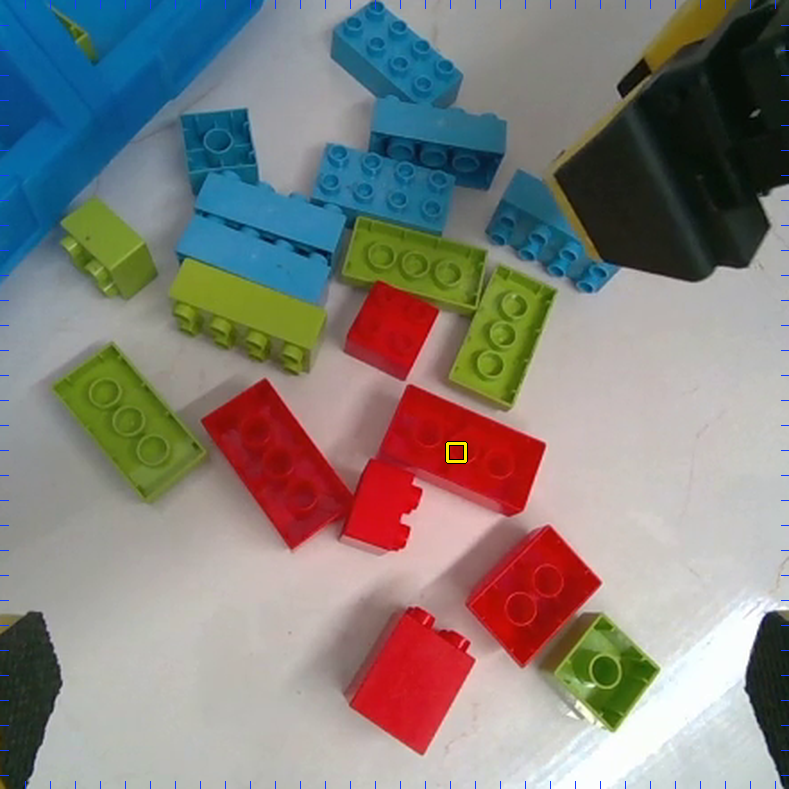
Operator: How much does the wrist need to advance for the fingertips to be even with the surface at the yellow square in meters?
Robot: About 0.182 meters along the axis.
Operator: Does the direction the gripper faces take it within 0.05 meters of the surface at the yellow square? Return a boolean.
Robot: False
